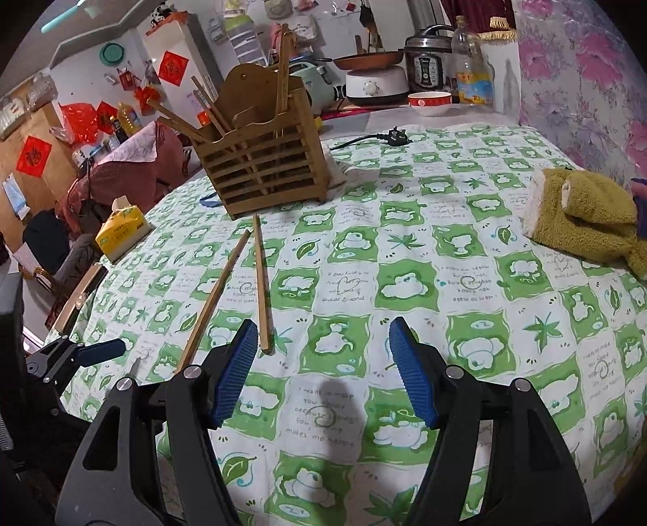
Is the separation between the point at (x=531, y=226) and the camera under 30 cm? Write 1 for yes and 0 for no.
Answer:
1
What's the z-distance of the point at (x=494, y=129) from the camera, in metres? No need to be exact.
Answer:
0.35 m.
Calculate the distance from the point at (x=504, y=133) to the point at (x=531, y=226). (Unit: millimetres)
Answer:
311 mm.
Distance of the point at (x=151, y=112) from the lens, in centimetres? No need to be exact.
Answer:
203 cm.
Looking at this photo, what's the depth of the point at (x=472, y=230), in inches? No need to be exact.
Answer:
7 in.
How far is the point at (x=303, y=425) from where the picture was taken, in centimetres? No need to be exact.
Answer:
12 cm.
